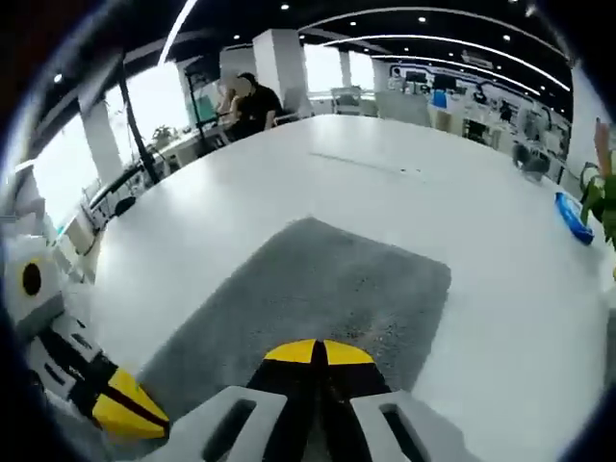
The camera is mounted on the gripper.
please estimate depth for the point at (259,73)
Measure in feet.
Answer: 8.7 ft
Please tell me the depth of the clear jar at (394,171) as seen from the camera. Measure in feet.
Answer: I can't see the clear jar here.
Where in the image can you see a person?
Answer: (252,102)
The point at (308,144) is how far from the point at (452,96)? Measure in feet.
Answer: 9.0 ft
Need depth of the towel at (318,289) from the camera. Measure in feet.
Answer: 0.5 ft
